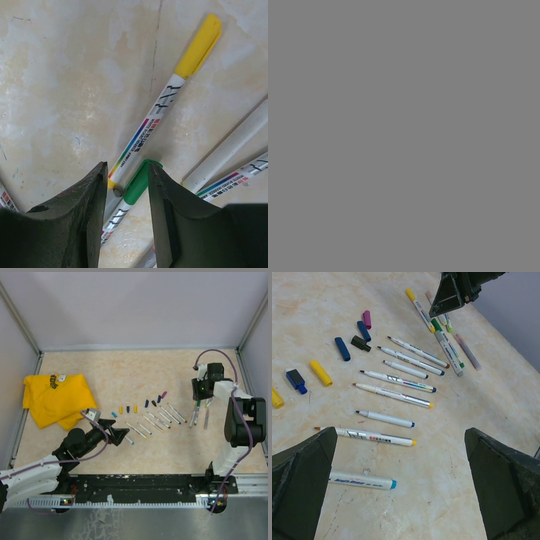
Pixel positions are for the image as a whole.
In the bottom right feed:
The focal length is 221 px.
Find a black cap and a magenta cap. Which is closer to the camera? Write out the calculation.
Black cap: pixel (360, 343), depth ~ 36.2 cm
Magenta cap: pixel (367, 318), depth ~ 40.7 cm
Depths: 36.2 < 40.7
Answer: black cap
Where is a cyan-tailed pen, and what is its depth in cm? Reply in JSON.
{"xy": [362, 480], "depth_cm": 24.8}
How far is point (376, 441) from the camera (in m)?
0.292
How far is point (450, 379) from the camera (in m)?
0.433
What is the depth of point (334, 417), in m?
0.285
